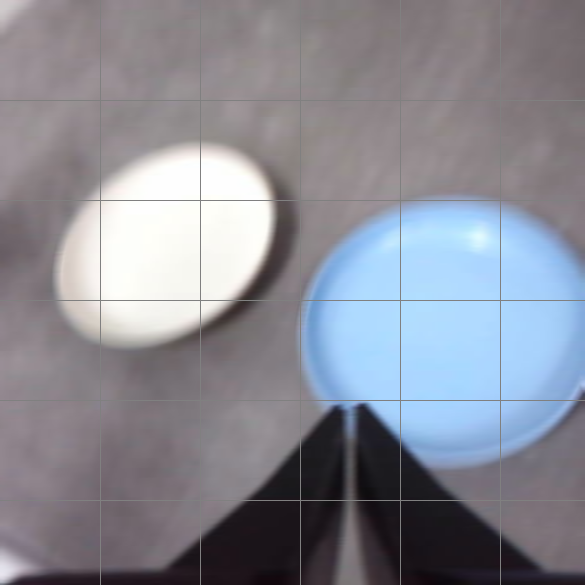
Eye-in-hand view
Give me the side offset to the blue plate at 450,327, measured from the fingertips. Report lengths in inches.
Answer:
right: 3 inches
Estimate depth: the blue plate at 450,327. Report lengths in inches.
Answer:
around 16 inches
